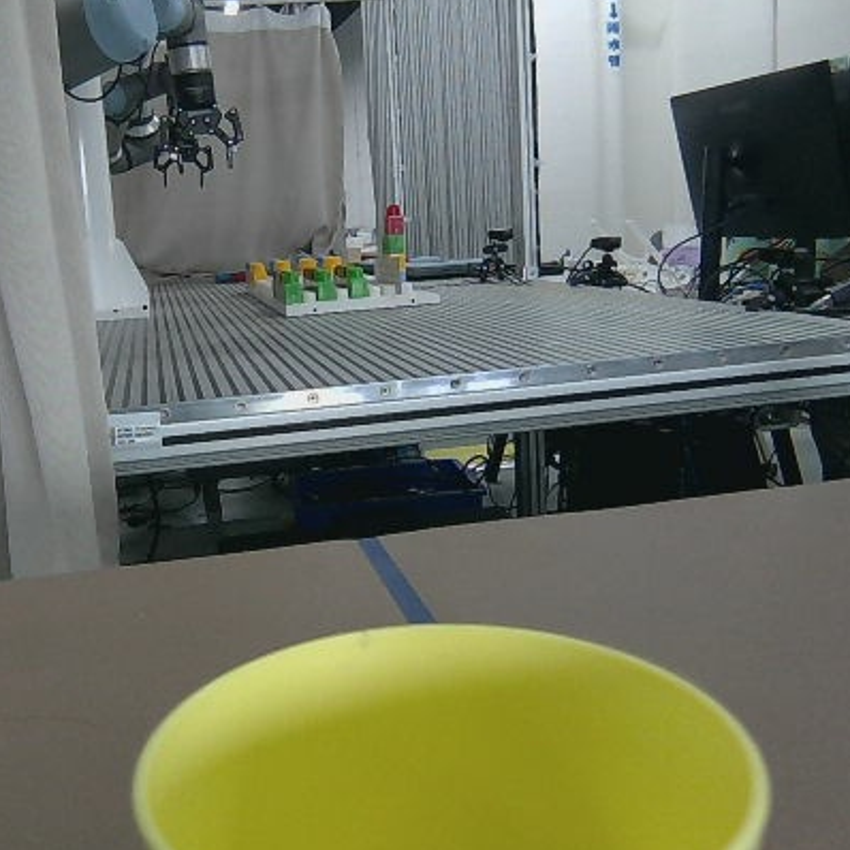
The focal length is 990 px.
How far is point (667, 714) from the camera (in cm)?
13.3
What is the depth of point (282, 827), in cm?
14.0
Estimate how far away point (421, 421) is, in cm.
109.1
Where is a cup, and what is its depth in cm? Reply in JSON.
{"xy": [430, 767], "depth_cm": 15.0}
